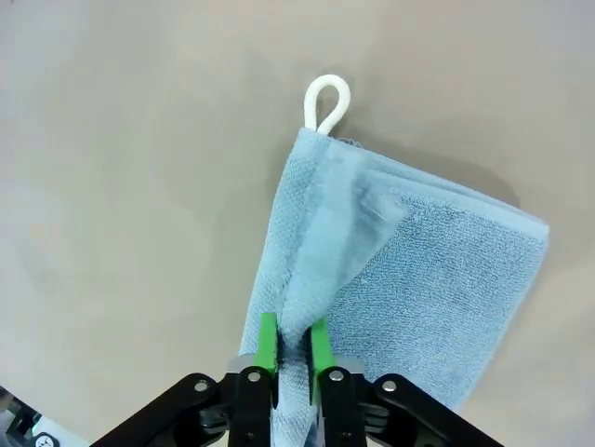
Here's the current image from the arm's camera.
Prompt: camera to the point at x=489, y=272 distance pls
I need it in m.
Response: 0.174 metres

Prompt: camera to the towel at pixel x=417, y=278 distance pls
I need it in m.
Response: 0.181 metres

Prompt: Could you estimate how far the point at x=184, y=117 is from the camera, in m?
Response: 0.180 metres

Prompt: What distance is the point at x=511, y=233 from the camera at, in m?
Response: 0.163 metres

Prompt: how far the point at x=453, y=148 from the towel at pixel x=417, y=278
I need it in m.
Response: 0.076 metres

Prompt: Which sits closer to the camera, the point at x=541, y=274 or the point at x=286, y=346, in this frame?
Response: the point at x=286, y=346

